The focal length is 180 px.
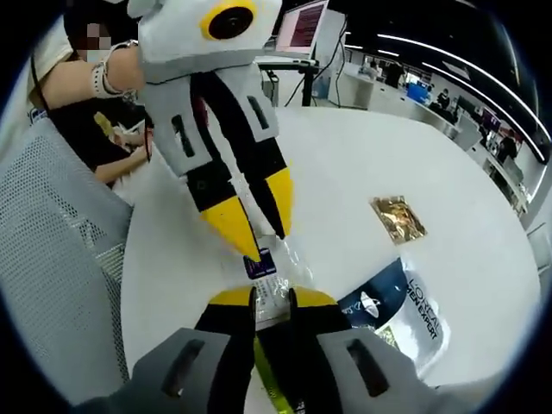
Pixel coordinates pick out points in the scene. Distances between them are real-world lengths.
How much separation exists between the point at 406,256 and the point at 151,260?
24.0 cm

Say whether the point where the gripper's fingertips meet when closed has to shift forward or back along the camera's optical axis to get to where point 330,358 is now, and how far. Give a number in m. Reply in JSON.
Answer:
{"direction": "back", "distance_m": 0.084}

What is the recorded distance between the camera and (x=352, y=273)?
0.435 ft

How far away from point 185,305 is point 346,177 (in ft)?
0.732

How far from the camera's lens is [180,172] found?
0.086 meters

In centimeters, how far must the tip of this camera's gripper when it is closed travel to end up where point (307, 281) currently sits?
1.5

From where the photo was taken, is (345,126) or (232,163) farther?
(345,126)

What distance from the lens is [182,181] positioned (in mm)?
206

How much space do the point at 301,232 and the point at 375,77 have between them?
14.632 ft

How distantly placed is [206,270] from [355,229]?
0.139 meters

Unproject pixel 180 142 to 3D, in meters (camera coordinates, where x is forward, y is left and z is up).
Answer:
(0.084, 0.049, 0.035)

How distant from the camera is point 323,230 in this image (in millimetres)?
162

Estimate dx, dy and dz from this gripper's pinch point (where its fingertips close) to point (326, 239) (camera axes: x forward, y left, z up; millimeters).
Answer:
(28, -36, 27)

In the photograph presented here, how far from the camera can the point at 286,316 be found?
11.0 centimetres

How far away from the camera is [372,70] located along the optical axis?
9.239ft

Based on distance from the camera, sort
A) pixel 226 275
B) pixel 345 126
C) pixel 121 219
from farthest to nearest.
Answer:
pixel 345 126
pixel 121 219
pixel 226 275

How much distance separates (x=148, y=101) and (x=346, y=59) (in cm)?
404.3

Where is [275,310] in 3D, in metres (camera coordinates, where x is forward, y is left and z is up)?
(0.114, -0.002, -0.072)

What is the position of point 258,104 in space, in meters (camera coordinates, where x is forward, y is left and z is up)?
(0.111, 0.010, 0.071)

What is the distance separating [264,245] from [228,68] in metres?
0.139

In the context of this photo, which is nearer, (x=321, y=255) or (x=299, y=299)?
(x=299, y=299)

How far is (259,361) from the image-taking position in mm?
86

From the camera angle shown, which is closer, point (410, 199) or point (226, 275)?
point (226, 275)

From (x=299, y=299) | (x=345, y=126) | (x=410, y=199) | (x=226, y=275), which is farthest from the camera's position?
(x=345, y=126)

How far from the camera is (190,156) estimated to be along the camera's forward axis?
0.088 meters

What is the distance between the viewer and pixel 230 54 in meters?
0.078

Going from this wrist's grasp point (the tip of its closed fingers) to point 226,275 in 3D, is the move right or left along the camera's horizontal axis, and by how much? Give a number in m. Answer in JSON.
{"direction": "left", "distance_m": 0.047}
